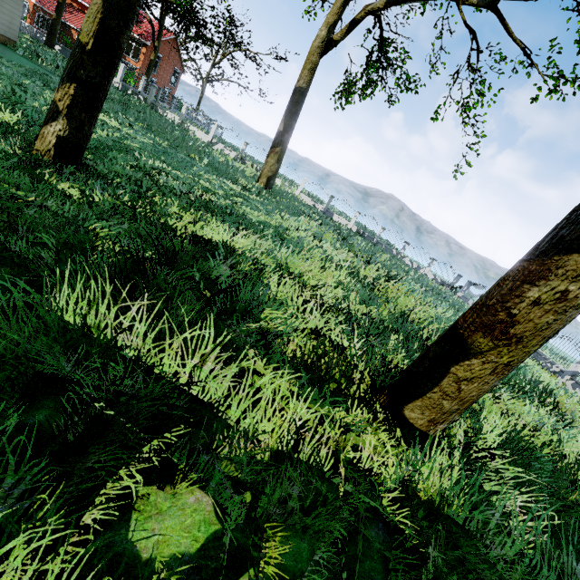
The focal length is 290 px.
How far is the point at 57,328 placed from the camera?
8.41 feet

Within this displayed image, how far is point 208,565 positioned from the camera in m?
1.90

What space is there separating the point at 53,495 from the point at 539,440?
8629 millimetres

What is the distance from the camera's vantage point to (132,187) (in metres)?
7.20

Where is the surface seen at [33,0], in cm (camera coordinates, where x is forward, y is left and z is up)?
(3169, 2797, 3164)

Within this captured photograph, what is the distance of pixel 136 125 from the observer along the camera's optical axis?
50.5ft

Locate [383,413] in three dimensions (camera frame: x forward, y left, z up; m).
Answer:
(4.05, -1.31, -1.73)

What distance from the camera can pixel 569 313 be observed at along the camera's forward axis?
3223 millimetres

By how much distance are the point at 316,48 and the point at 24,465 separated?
22.3 m

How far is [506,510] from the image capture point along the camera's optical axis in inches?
154

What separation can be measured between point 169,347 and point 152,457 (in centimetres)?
125

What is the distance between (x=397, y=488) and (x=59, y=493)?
320 centimetres

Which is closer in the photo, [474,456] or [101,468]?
[101,468]

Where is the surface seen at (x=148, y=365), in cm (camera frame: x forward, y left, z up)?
(294, 144, -77)

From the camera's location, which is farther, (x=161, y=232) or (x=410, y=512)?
(x=161, y=232)

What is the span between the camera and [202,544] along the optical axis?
1.97 metres

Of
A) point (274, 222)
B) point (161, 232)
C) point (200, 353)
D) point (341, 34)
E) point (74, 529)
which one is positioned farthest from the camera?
point (341, 34)

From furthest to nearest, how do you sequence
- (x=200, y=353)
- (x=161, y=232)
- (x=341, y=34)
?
1. (x=341, y=34)
2. (x=161, y=232)
3. (x=200, y=353)

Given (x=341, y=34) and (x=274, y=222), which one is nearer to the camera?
(x=274, y=222)

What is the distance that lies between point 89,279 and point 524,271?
5.23 m

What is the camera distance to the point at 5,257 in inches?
126

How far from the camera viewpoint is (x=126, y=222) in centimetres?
484

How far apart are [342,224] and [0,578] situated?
29.8m
